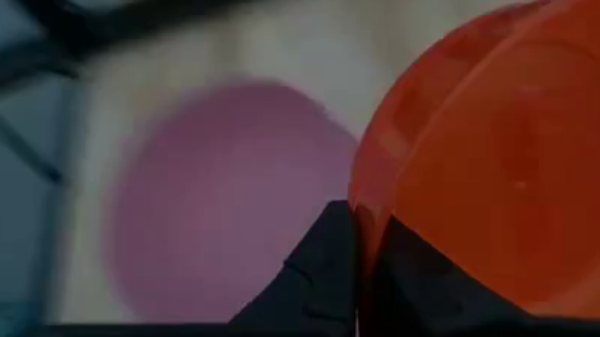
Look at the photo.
Tell me the distance between the camera and point (514,136).
[A] 0.070 m
[B] 0.133 m
[C] 0.037 m
[D] 0.019 m
[B]
Tell me the distance between the camera and point (352,5).
[A] 0.514 m
[B] 1.033 m
[C] 2.075 m
[D] 4.172 m
[A]
Tell me the distance between the camera and point (545,184).
[A] 0.066 m
[B] 0.138 m
[B]
Tell me the distance between the camera and point (170,163).
[A] 0.430 m
[B] 0.287 m
[B]
Tell me the distance between the camera and point (429,328).
[A] 0.058 m
[B] 0.030 m
[A]
Tell me the distance between the camera and point (441,273).
[A] 0.126 m
[B] 0.071 m
[B]
Find the distance between point (429,328) and point (352,5).
[A] 0.720 m
[B] 1.041 m
[C] 0.498 m
[C]
